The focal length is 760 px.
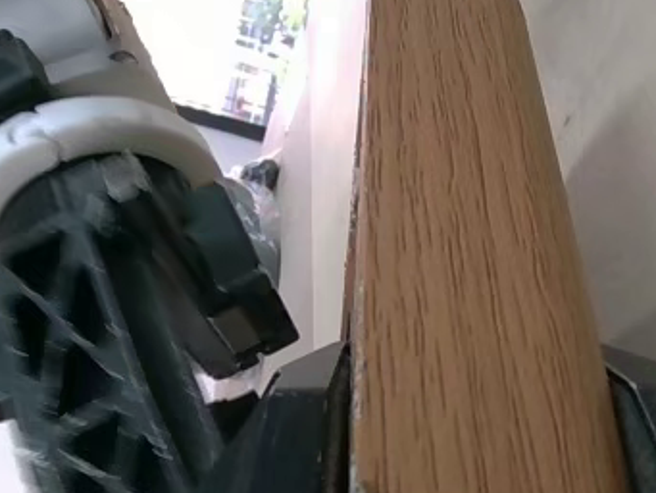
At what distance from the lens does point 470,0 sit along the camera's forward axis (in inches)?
5.61

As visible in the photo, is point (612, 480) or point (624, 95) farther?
point (624, 95)

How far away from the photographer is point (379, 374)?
0.237 feet

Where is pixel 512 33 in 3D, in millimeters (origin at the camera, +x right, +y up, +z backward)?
(33, 38, -137)

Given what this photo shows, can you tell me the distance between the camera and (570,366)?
73 mm

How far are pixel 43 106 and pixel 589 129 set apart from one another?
129 mm

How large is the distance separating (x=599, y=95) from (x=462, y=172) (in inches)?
4.22

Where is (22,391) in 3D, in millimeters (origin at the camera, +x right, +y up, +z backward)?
(-46, -22, -117)

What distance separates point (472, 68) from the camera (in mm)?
123

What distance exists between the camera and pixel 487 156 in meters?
0.105

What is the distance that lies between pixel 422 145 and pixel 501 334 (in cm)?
3.7

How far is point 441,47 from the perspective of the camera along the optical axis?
127 millimetres

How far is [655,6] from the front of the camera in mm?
174

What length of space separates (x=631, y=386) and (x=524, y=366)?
0.012 metres

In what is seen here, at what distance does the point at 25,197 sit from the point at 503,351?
118 mm

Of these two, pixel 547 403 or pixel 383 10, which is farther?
pixel 383 10

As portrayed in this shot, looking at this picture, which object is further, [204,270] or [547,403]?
[204,270]

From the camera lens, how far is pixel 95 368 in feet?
0.376

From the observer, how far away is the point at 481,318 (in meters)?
0.079

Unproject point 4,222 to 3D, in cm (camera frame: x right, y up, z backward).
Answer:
(-6.5, 0.4, -16.0)

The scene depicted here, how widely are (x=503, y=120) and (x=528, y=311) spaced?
4.2cm
